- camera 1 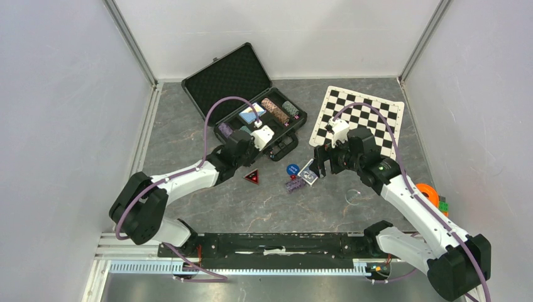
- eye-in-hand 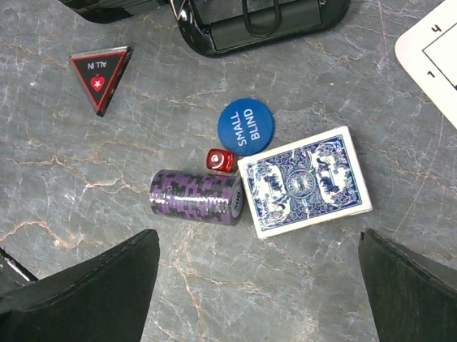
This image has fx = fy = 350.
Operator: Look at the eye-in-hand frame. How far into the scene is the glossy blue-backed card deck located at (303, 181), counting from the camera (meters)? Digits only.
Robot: 0.269
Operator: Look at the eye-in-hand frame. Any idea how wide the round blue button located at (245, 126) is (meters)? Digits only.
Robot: 0.050
